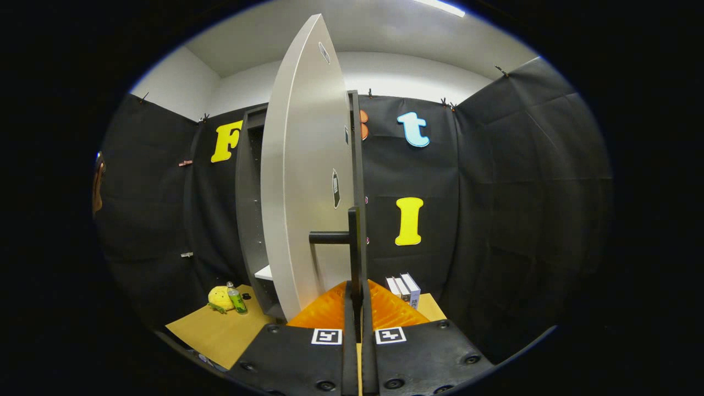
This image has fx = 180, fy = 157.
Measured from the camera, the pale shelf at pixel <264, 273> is 496 millimeters away.
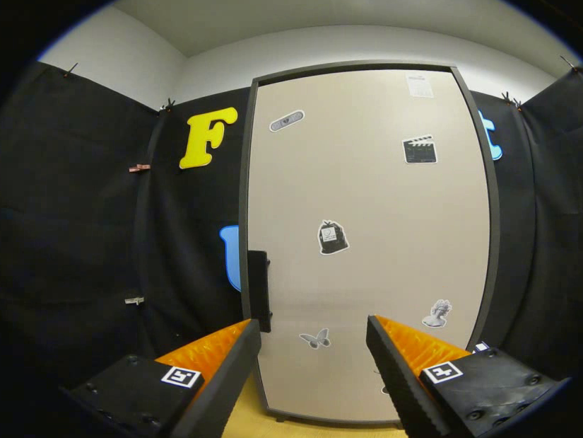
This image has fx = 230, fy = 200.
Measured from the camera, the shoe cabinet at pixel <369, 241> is 282 millimeters away.
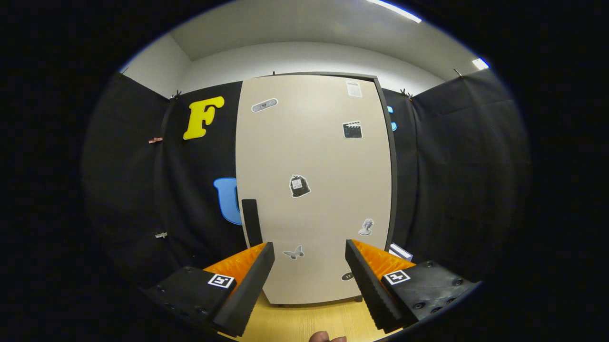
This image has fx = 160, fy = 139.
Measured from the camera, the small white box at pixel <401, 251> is 500 millimeters away.
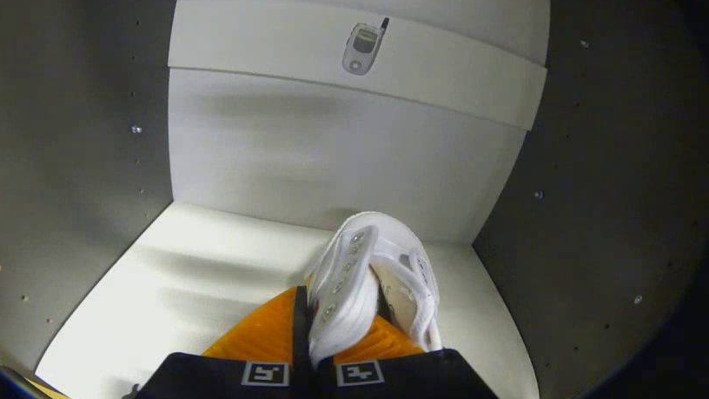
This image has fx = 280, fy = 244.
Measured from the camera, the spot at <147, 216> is 212 millimeters away.
